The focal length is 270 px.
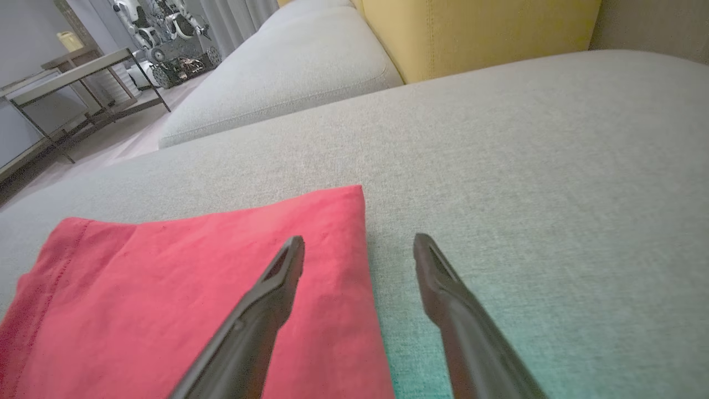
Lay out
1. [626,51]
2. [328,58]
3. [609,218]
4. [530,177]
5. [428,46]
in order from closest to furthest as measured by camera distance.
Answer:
[609,218]
[530,177]
[626,51]
[428,46]
[328,58]

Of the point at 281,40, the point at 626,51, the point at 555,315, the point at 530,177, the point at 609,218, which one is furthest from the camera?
the point at 281,40

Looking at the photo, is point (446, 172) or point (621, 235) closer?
point (621, 235)

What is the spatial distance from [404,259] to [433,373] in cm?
5.9

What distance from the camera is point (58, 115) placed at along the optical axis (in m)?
1.930

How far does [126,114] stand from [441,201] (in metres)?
2.668

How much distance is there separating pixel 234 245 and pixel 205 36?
3.556 m

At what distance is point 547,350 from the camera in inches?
4.48

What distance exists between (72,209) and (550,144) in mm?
490

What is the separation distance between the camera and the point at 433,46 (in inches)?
17.83

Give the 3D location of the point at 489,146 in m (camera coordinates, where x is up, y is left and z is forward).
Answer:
(0.058, -0.103, 0.208)

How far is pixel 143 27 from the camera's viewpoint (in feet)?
8.924

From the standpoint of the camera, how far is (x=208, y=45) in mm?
2785

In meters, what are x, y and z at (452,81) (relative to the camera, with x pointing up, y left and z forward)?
(0.170, -0.117, 0.327)

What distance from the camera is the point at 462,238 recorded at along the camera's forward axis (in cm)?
15.7

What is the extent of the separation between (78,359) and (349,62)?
0.616m

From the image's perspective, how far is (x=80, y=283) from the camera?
15.3cm

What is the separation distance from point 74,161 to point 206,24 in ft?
6.265

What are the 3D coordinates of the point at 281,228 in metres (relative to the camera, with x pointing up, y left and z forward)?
(-0.004, 0.039, 0.146)

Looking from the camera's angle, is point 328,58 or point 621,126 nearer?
point 621,126

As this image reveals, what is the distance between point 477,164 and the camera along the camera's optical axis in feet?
0.643

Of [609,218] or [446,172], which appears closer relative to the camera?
[609,218]

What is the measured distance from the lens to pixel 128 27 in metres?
2.680
